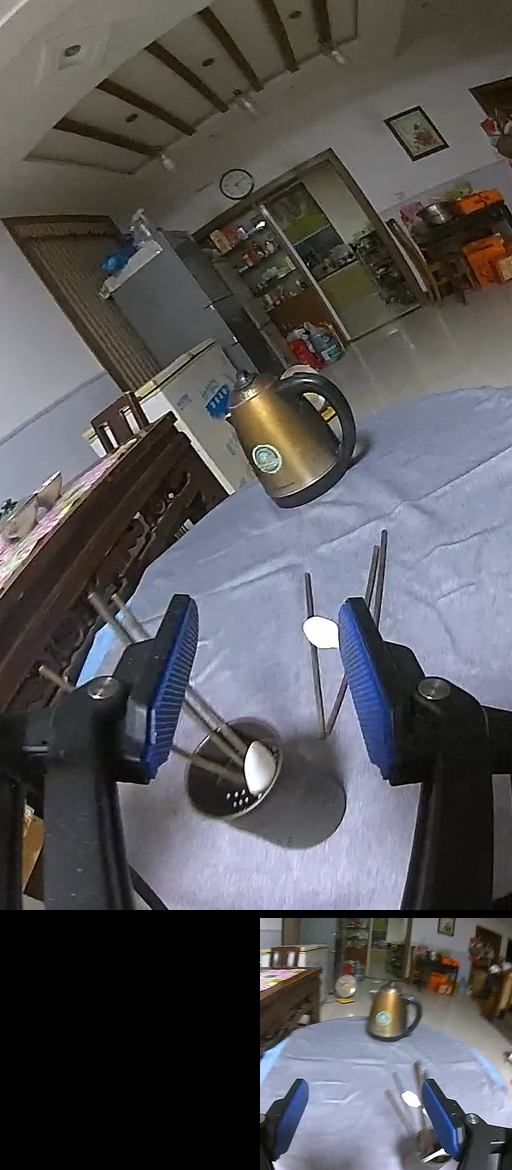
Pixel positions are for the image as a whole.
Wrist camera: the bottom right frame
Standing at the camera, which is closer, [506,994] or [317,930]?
[317,930]

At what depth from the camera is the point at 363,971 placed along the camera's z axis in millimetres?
4393

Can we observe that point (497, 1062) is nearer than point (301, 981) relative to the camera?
No

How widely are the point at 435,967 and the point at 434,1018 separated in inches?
81.15

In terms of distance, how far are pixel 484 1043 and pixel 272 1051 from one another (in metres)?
2.444

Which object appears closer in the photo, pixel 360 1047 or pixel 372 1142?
pixel 372 1142

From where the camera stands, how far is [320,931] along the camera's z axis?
247.8 cm

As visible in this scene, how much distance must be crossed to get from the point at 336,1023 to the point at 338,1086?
39.6 centimetres

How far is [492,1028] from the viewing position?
2796 mm

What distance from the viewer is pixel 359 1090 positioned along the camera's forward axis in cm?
50.3

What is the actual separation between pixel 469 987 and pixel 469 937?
4.566 ft

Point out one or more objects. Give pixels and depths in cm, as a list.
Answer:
- loose spoon [409,1097]: 50.5 cm
- cup [426,1150]: 28.6 cm
- gold electric kettle [389,1015]: 70.4 cm

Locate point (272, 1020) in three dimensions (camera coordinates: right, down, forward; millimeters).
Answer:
(-398, -78, 563)

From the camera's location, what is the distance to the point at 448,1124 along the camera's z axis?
7.9 centimetres

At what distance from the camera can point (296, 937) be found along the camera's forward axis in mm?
2417

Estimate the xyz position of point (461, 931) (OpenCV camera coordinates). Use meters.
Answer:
(2.133, -2.936, 4.059)

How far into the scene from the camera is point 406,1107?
0.473 metres

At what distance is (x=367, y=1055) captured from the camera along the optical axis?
65.2 cm
